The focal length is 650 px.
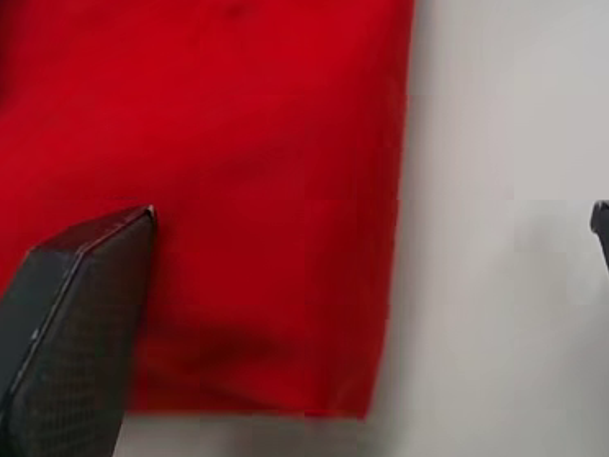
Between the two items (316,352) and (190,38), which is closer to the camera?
(316,352)

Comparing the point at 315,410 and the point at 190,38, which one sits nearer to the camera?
the point at 315,410

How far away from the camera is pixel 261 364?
0.095 metres

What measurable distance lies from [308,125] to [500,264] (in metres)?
0.046

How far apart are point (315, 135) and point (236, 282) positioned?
0.028 meters

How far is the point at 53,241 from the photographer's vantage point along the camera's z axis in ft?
0.264

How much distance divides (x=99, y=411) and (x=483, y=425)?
2.62 inches

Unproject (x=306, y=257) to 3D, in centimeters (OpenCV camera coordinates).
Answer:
(0.0, 0.4, 9.6)

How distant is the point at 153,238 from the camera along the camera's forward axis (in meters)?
0.096

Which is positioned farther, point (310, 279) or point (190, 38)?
point (190, 38)

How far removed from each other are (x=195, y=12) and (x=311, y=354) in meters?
0.090

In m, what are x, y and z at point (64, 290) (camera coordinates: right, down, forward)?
(-0.026, 0.007, 0.069)

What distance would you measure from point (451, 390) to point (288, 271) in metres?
0.041

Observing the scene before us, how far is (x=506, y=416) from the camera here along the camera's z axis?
0.367ft

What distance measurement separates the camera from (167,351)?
96 millimetres

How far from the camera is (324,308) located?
0.095 meters

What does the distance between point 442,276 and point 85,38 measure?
0.101 metres

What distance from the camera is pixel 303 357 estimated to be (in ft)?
0.306

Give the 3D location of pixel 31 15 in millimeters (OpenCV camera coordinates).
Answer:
(-71, -55, 163)

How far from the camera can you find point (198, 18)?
0.473 ft

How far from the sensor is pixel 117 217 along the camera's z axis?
0.290ft
